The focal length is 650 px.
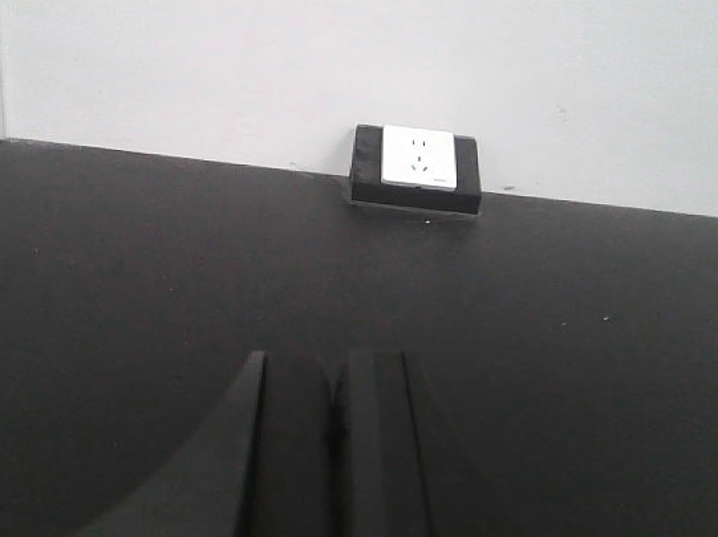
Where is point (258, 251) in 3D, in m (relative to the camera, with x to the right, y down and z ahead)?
(-0.089, -0.015, 0.580)

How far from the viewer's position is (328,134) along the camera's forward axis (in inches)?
31.05

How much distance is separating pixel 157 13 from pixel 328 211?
29.8cm

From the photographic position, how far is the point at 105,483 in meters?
0.319

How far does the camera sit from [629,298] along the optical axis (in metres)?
0.600

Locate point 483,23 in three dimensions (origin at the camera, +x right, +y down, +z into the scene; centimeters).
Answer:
(14.1, -27.8, 73.7)

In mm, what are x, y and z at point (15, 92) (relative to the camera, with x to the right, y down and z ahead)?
(-402, -207, 752)

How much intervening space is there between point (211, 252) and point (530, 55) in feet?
1.452

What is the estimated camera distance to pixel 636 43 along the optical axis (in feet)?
2.473

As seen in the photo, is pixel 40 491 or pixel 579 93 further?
pixel 579 93

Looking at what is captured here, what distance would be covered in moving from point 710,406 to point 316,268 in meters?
0.305

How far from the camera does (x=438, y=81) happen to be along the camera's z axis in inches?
30.11

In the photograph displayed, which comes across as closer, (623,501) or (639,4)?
(623,501)

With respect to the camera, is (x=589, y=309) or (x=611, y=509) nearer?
(x=611, y=509)

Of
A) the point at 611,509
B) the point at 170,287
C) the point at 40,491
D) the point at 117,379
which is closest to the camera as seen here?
the point at 40,491

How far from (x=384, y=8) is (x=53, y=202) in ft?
1.335

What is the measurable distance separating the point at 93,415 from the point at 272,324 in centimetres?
14.5

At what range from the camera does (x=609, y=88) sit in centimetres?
77.6

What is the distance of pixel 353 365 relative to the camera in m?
0.109

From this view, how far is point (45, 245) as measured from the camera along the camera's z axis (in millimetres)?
529

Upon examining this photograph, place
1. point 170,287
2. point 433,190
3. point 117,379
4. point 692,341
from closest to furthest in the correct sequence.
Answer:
point 117,379, point 170,287, point 692,341, point 433,190

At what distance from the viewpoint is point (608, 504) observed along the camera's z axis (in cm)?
36.1

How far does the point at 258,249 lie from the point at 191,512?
1.686 feet
